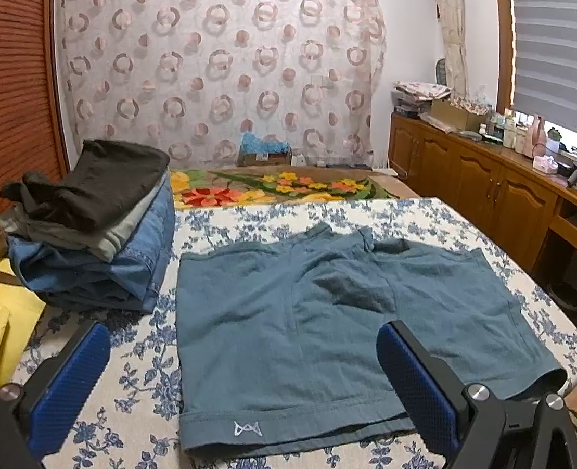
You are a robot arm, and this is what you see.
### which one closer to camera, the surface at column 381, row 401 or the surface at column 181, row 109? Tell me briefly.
The surface at column 381, row 401 is nearer the lens.

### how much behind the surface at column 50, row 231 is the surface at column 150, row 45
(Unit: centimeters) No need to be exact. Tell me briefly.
Approximately 144 cm.

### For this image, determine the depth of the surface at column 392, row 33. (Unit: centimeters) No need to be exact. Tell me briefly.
About 196 cm.

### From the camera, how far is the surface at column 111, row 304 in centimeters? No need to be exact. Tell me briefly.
29 cm from the camera.

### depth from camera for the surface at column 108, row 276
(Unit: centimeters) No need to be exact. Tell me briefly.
Its depth is about 27 cm.

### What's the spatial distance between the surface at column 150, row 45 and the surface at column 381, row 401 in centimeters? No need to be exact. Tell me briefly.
About 222 cm apart.

